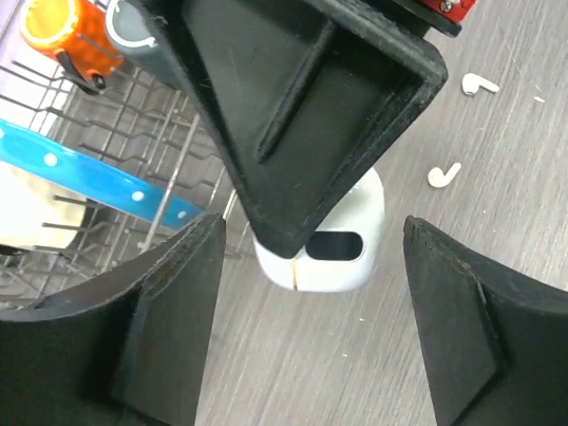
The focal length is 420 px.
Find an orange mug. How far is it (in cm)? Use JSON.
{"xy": [61, 23], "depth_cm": 46.7}
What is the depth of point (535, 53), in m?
0.373
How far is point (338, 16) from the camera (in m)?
0.076
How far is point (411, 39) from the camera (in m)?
0.081
